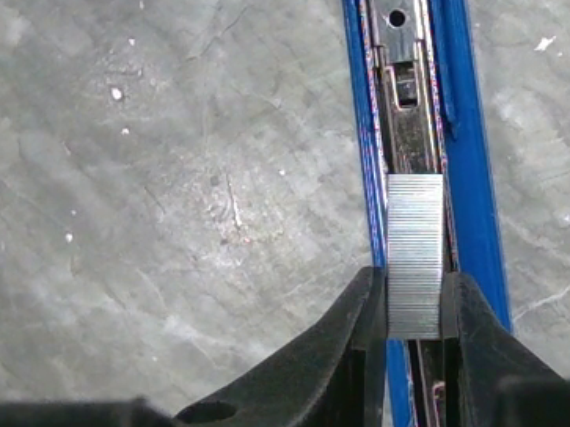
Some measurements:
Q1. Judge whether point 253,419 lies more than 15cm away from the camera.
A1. No.

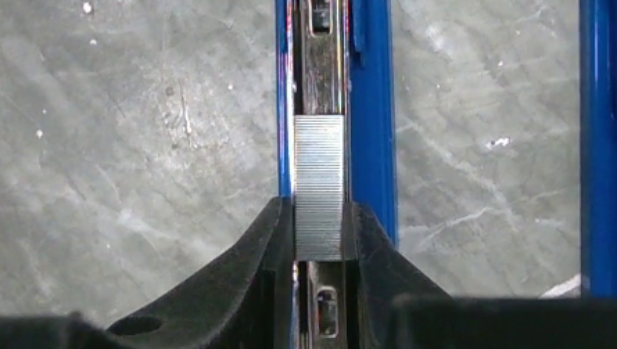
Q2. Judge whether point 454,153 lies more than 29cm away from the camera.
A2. No.

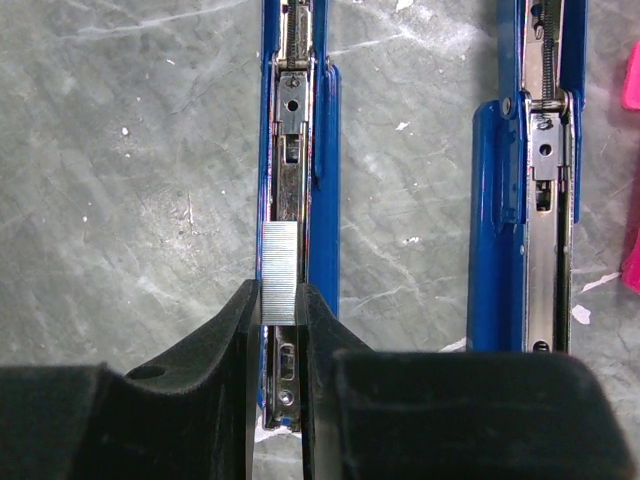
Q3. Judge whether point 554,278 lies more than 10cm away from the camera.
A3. Yes.

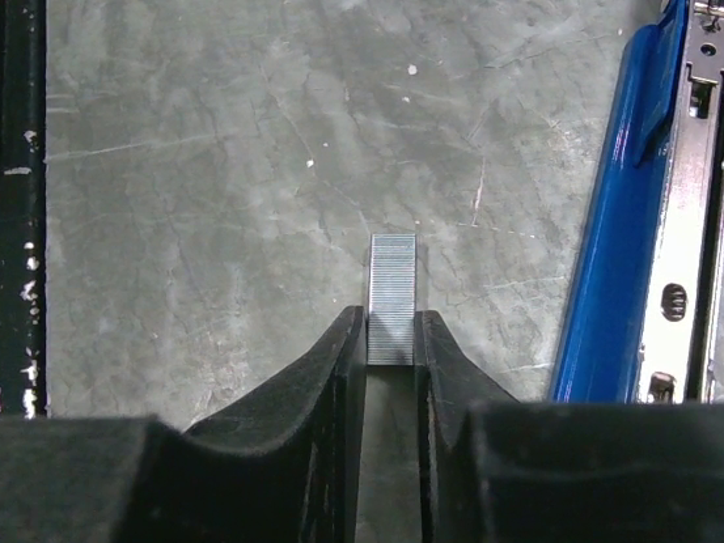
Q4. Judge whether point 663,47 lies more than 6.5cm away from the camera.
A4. Yes.

